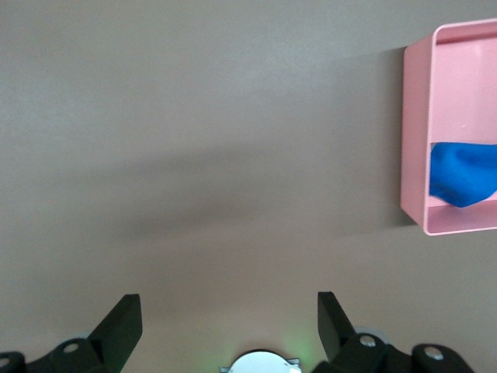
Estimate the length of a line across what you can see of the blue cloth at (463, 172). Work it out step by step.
Real size ≈ 11.9 cm
Edge pixels: (462, 207), (465, 143)
Apparent size = √((465 - 462)² + (207 - 143)²) = 64 px
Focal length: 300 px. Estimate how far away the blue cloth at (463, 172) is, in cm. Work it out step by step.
Distance from the camera = focal length × real size / apparent size = 300 × 11.9 / 64 = 55.8 cm
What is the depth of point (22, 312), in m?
0.658
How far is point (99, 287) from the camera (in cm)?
64.0
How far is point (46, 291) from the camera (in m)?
0.643
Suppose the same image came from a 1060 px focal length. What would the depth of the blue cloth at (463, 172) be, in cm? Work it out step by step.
Distance from the camera = focal length × real size / apparent size = 1060 × 11.9 / 64 = 197.1 cm
